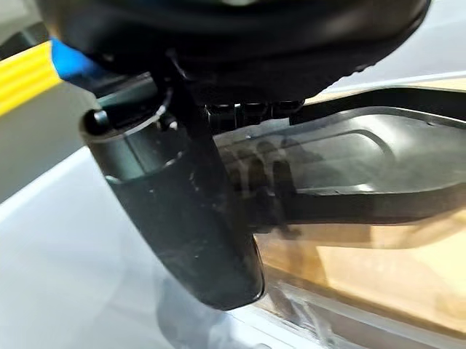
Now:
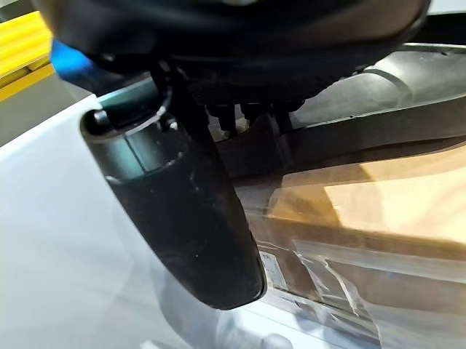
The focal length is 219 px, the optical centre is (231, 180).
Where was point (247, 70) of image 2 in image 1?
on the gripper
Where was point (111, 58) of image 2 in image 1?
on the gripper
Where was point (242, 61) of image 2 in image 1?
on the gripper
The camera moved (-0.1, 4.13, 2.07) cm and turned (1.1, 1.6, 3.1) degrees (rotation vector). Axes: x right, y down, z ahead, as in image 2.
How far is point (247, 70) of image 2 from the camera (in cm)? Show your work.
Same point in image 1: it moves with the camera, so can't triangulate
Depth by eye ≈ 5.4 cm
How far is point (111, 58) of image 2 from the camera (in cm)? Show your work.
Same point in image 1: it moves with the camera, so can't triangulate
Depth by eye ≈ 4.9 cm
